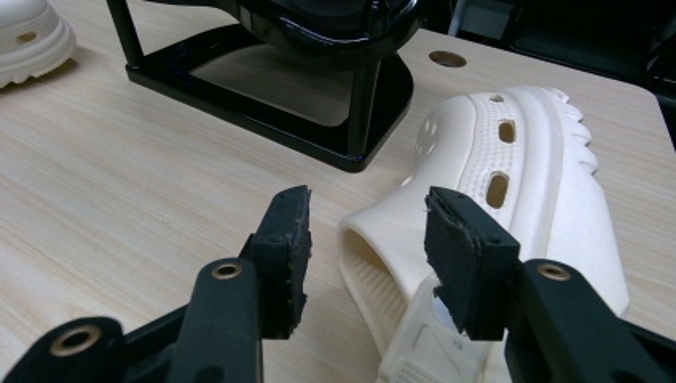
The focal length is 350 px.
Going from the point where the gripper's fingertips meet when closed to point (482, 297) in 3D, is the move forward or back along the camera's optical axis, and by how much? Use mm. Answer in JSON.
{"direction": "back", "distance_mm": 39}

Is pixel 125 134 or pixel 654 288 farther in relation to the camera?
pixel 125 134

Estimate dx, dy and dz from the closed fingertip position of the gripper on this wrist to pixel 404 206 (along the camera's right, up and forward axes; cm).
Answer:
(2.0, 0.2, 3.5)

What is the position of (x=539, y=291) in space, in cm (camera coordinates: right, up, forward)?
(3.6, -1.8, 6.1)

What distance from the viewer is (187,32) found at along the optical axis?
44.4cm

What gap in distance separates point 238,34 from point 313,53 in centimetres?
25.4

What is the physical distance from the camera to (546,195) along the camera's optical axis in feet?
0.43

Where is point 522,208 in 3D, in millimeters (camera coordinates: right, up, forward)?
(70, -6, 130)

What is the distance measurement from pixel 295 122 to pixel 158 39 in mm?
255

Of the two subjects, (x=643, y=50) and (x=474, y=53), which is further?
(x=643, y=50)

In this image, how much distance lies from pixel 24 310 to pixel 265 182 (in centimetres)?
15.6

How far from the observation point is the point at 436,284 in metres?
0.09

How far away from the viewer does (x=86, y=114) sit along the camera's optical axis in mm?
308

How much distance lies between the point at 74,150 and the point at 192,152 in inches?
3.60

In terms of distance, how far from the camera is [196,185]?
0.26 meters

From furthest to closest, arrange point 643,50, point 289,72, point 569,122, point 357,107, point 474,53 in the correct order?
point 643,50 → point 474,53 → point 289,72 → point 357,107 → point 569,122

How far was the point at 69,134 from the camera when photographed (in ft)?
0.94

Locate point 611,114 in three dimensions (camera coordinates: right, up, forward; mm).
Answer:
(308, 88, 385)

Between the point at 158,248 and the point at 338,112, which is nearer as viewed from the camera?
the point at 158,248

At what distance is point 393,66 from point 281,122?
0.16 meters

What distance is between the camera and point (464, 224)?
79 mm

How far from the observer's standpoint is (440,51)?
0.47m

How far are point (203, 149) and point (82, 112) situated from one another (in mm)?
127

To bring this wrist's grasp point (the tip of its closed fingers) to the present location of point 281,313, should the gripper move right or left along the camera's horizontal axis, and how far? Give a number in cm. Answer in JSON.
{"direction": "left", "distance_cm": 2.1}

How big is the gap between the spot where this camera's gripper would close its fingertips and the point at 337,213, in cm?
13.8

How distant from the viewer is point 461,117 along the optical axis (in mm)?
175

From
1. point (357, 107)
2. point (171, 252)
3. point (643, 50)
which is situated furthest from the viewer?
point (643, 50)
